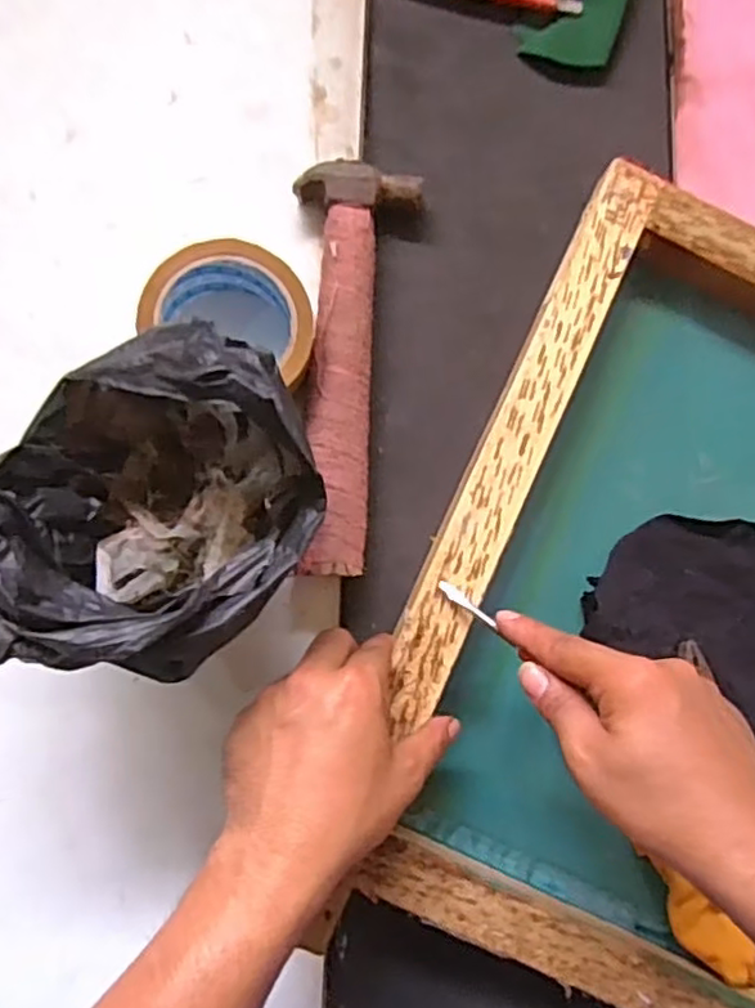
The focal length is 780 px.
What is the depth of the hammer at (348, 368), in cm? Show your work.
Edges: (356, 161), (356, 575)
Real size across the line of sight ≈ 26.0 cm
Size in the image = 575 − 161 = 414 px
Distance from the camera = focal length × real size / size in the image = 780 × 26.0 / 414 = 49.0 cm
